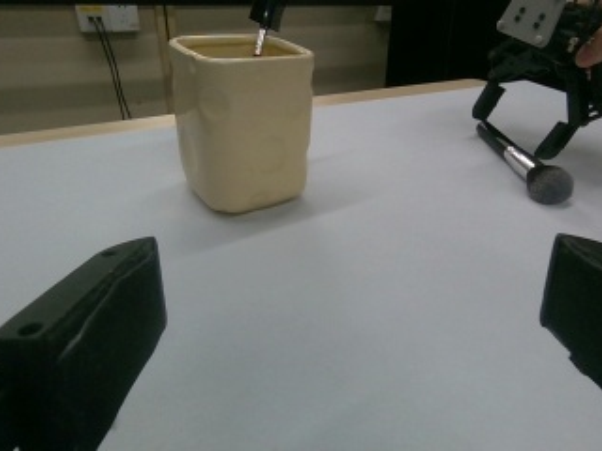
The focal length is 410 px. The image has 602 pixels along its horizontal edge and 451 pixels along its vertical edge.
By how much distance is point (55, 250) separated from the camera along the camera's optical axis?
0.261 meters

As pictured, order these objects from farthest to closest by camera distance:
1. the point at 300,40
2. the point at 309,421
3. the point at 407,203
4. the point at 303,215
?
the point at 300,40
the point at 407,203
the point at 303,215
the point at 309,421

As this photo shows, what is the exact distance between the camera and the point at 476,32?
1.353 meters

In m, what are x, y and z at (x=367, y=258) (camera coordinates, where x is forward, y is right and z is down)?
(0.266, 0.044, 0.022)

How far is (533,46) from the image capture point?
1.172ft

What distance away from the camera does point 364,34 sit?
1807 mm

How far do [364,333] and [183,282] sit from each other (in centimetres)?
10.8

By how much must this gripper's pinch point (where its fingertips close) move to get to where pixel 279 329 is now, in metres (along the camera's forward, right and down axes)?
(0.100, -0.024, 0.047)

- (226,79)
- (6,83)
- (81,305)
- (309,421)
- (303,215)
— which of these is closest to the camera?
(81,305)

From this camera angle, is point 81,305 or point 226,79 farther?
point 226,79

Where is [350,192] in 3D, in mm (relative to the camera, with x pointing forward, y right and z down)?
(338, 41, -27)

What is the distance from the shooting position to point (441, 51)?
1.496 meters

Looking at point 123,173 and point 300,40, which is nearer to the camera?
point 123,173

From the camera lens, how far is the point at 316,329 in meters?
0.214

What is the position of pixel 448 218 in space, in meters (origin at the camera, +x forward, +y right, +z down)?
(0.311, 0.114, -0.005)

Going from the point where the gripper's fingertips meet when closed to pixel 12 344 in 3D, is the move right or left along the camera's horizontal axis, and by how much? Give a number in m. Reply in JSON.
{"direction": "left", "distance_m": 0.053}

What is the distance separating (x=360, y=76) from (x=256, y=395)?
6.312ft

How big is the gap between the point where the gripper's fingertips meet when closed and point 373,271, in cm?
14.8

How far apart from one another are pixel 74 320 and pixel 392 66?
157.0 centimetres

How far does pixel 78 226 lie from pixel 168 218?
0.195 feet

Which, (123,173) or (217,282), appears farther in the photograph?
(123,173)

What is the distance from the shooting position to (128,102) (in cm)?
142.1

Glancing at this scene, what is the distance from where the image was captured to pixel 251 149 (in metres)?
0.271

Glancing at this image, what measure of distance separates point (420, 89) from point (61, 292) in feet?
2.332

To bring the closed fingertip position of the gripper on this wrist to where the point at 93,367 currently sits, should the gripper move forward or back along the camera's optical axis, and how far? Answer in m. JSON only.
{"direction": "back", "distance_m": 0.047}

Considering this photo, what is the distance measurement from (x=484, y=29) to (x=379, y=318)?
142.2 centimetres

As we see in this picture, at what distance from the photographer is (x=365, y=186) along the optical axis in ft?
1.139
